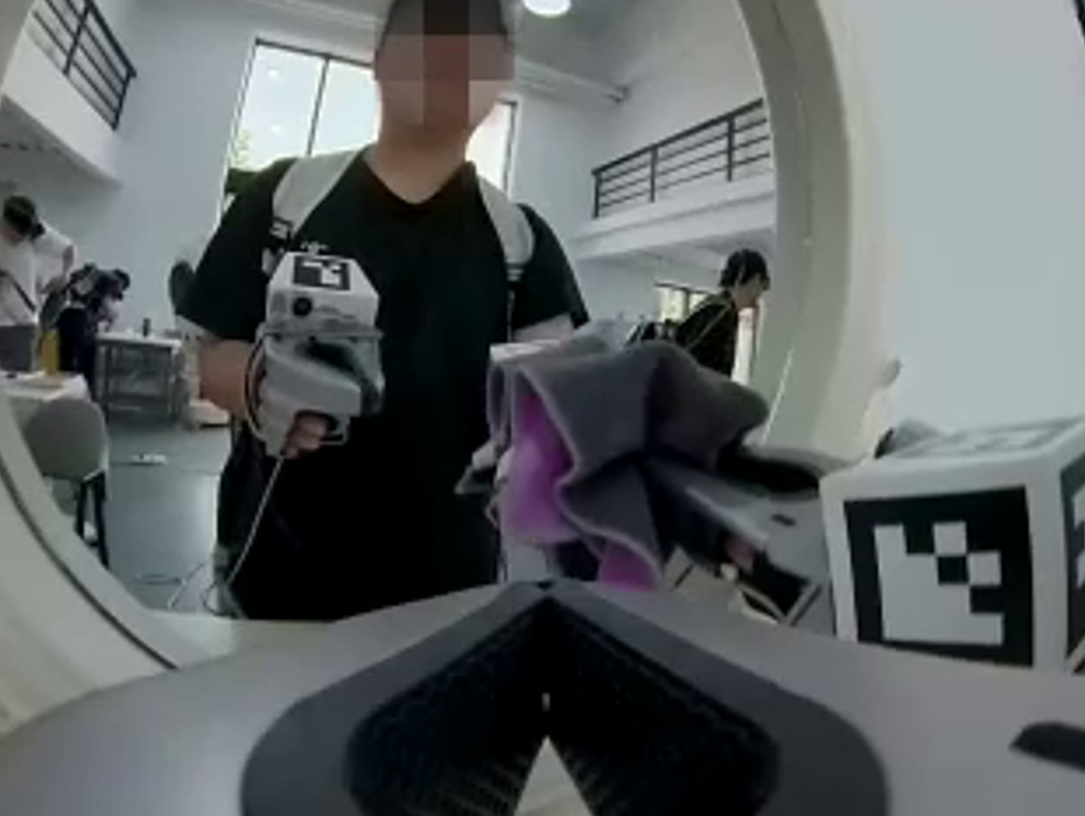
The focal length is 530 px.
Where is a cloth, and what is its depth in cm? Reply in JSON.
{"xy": [589, 411], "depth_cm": 23.7}
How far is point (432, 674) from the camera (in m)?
0.072
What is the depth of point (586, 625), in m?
0.091
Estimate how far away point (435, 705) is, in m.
0.071
